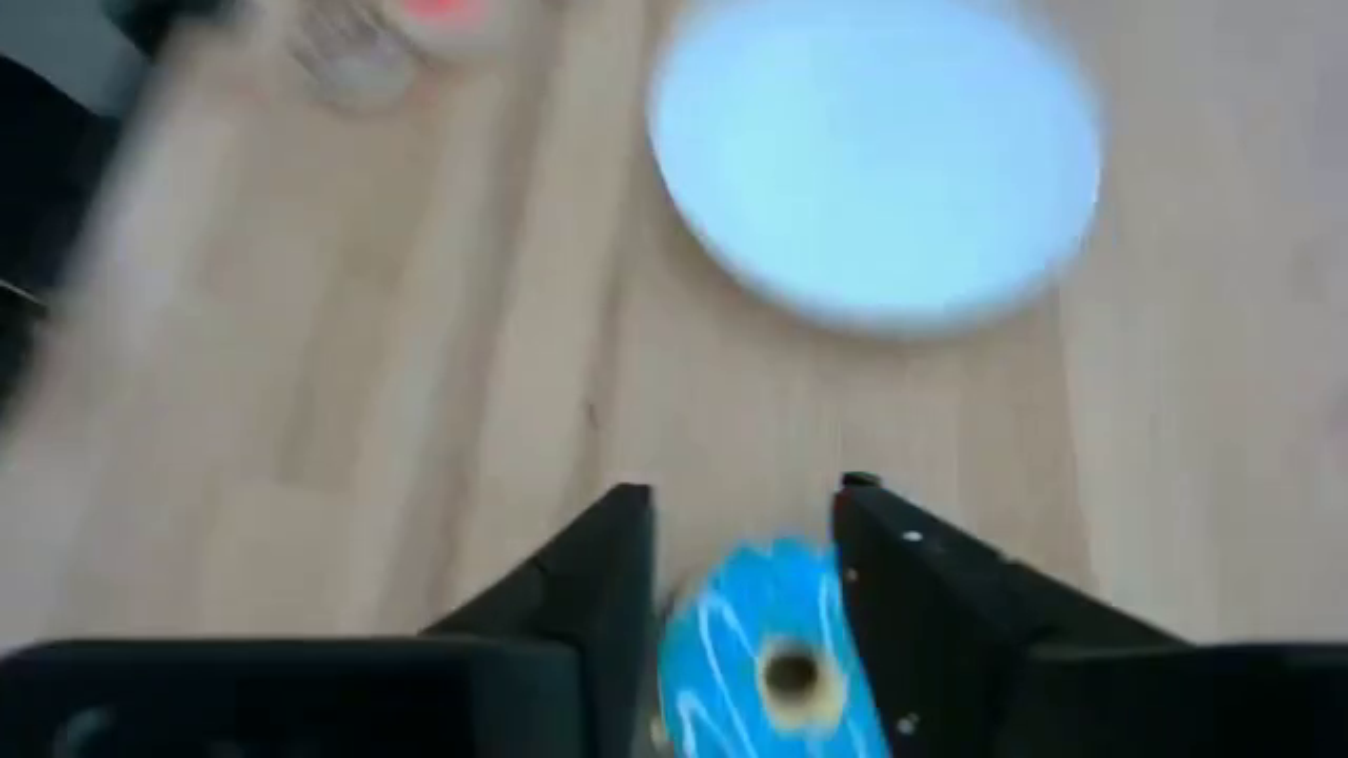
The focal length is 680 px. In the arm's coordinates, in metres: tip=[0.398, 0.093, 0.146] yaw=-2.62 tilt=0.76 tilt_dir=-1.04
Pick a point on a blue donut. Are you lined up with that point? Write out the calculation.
Blue donut: pixel (769, 657)
Where the gripper would land if lowered vertically: (718, 578)
Offset right in the image ≈ 0.014 m
Offset up in the image ≈ -0.022 m
Image right, in the arm's axes = (cos(yaw), sin(yaw)) = (cos(-2.62), sin(-2.62)) = (-0.867, -0.498)
Image up, in the arm's axes = (-sin(yaw), cos(yaw)) = (0.498, -0.867)
Move = offset right × image right + offset up × image up = 0.014 × (-0.867, -0.498) + (-0.022) × (0.498, -0.867) = (-0.023, 0.012) m
Goal = tip + move = (0.398, 0.093) + (-0.023, 0.012) = (0.375, 0.105) m
Distance to move = √((-0.023)² + 0.012²) = 0.026 m
Lined up (within 0.02 m)? 0.026 ≥ 0.02, so no
